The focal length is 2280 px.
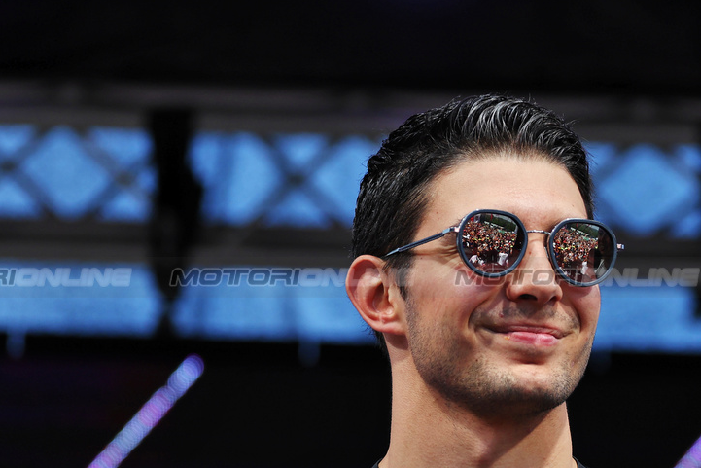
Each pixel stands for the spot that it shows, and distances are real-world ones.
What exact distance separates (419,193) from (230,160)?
6.71 metres

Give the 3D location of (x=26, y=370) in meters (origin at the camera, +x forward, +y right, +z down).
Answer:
(10.76, -1.52, 0.64)

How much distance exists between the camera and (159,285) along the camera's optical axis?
10.1 meters

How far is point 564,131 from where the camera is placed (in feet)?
11.0

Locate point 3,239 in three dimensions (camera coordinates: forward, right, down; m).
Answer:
(10.03, -1.52, 0.03)

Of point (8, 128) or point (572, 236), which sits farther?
point (8, 128)

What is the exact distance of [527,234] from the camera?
3.03 metres

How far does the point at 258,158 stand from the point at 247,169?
7 centimetres

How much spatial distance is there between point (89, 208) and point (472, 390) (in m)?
7.15

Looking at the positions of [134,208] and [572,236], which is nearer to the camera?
[572,236]

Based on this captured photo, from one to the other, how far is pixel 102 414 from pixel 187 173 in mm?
1602

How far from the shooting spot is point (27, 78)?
9.22m

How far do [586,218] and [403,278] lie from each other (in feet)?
0.90

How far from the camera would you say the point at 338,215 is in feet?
32.3

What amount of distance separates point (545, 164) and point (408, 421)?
1.37ft

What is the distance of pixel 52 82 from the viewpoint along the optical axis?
30.4 feet

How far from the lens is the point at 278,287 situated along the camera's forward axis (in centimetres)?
1023

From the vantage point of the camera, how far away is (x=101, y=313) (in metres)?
10.5

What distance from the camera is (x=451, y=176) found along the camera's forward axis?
324 centimetres

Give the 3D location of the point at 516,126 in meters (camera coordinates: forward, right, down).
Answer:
(3.28, 0.24, -0.16)
